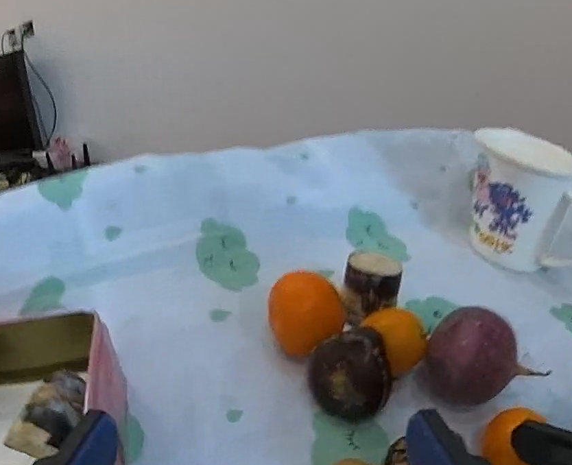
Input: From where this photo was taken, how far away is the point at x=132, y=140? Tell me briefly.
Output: About 148cm from the camera.
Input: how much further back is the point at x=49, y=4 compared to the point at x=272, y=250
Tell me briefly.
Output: 95cm behind.
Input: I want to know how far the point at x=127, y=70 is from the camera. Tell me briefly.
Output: 135cm.
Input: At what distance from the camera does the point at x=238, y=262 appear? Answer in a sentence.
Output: The camera is 31cm from the point at x=238, y=262.
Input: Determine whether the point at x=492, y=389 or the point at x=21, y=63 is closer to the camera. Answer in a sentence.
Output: The point at x=492, y=389 is closest.
